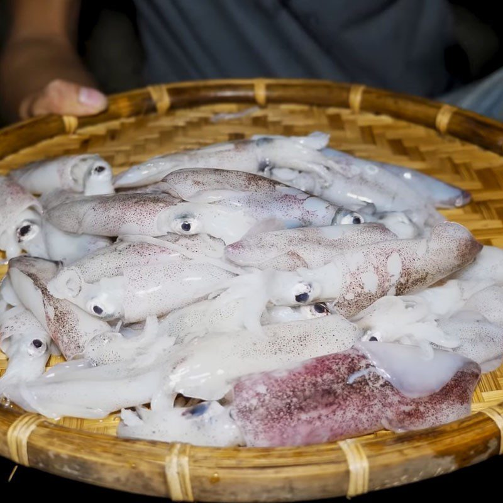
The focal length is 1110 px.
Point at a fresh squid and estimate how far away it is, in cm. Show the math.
Position in the image: (321, 400)
Endpoints: (117, 433), (480, 373)
Apparent size = √((480 - 117)² + (433 - 373)²) = 368 px
Physical size ≈ 17.0 cm
Distance from the camera = focal length · physical size / apparent size = 1110 · 17.0 / 368 = 51.3 cm
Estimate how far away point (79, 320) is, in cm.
56.0
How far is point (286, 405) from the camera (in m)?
0.508
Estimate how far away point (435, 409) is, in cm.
52.2
